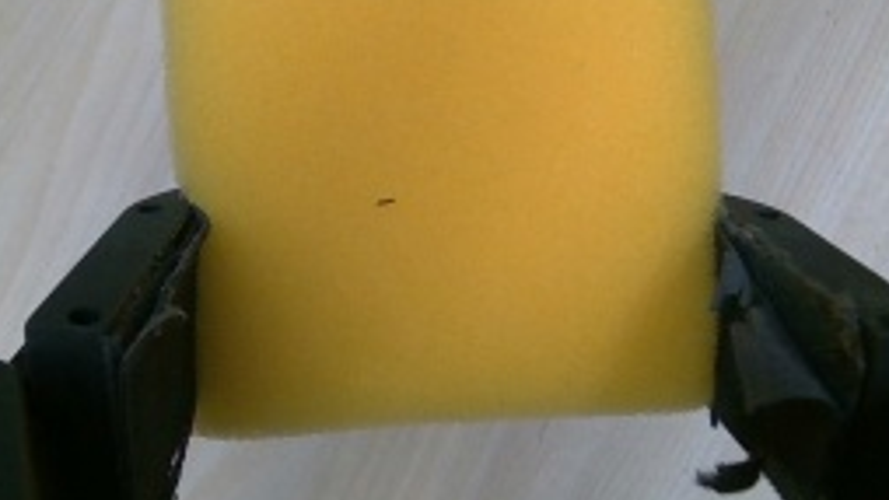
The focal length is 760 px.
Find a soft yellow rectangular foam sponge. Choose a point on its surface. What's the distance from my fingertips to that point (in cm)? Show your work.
Where the fingertips would meet: pixel (446, 253), depth ~ 11.4 cm
Soft yellow rectangular foam sponge: pixel (439, 19), depth ~ 9.3 cm
Forward = object depth - fingertip depth = 9.3 - 11.4 = -2.1 cm
Right of the fingertips ~ -0.3 cm
Down from the fingertips ~ -3.0 cm
Distance = sqrt(forward**2 + right**2 + down**2) = sqrt((-2.1)**2 + (-0.3)**2 + (-3.0)**2) = 3.7 cm
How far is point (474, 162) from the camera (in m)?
0.092
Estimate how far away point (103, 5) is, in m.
0.260
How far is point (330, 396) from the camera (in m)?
0.093
